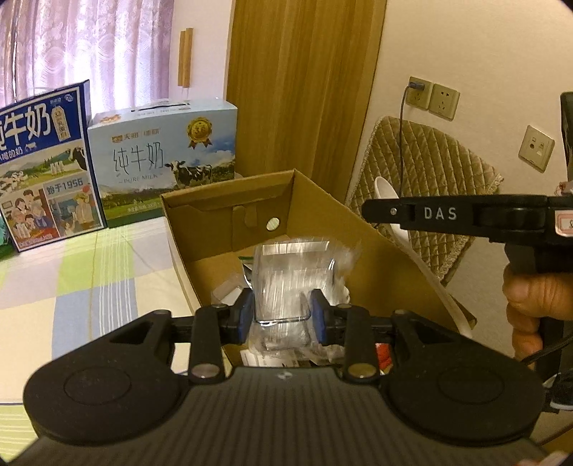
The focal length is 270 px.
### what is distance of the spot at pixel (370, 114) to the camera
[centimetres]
approximately 80.0 cm

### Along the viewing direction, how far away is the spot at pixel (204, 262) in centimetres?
approximately 41.3 cm

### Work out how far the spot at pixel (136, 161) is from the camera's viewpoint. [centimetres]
approximately 39.9 cm

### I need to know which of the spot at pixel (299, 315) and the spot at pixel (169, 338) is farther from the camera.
the spot at pixel (299, 315)

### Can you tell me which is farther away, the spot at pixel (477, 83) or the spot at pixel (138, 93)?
the spot at pixel (138, 93)

